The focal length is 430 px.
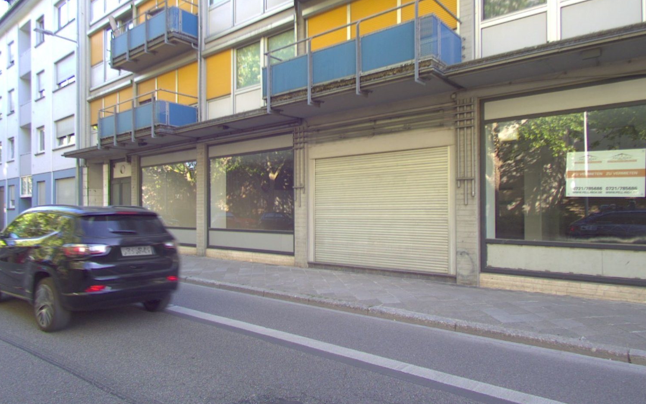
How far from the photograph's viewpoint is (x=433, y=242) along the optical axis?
8655 millimetres

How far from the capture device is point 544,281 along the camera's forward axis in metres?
7.49

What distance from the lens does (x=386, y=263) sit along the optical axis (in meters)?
9.24

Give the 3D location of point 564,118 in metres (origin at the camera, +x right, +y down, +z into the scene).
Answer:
(4.13, -1.40, 7.80)

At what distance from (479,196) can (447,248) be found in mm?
1153

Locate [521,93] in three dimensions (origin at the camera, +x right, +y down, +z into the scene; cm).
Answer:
(336, -179, 767)

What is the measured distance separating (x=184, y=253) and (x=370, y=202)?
5.28 metres

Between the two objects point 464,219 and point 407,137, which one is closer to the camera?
point 464,219

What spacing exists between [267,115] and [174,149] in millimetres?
5359

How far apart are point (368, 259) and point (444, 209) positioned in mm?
1983

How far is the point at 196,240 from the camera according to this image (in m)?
5.15

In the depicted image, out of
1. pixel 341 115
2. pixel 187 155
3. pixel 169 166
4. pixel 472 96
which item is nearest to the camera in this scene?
pixel 472 96

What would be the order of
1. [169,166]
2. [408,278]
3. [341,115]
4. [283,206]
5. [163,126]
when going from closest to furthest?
1. [408,278]
2. [341,115]
3. [163,126]
4. [169,166]
5. [283,206]

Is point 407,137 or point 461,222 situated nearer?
point 461,222

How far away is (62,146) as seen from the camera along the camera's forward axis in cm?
1971

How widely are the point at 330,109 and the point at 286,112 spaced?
97cm

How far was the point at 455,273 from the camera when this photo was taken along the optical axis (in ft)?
27.2

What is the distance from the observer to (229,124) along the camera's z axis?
10.9 metres

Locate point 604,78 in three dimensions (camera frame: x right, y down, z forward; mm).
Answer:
(4312, -1845, 7049)

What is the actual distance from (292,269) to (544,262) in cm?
530

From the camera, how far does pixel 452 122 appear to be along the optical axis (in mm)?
8467

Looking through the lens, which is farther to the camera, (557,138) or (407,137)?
(557,138)

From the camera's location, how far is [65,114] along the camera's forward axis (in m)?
19.1
